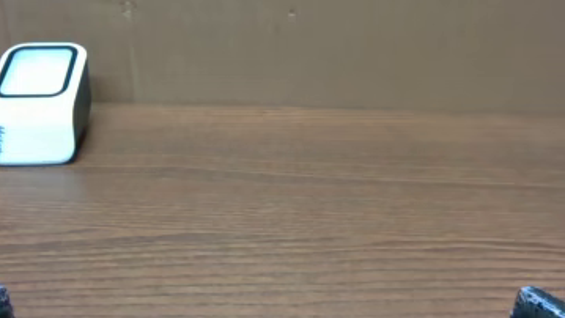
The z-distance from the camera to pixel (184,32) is 0.60 meters.
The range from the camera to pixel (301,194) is 0.47 meters.
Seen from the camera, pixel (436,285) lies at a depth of 0.37 meters.
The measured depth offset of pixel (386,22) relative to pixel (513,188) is 0.10 meters.
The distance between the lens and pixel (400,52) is 0.61 meters.
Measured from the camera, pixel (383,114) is 0.63 meters away.
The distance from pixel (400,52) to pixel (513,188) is 0.21 meters.
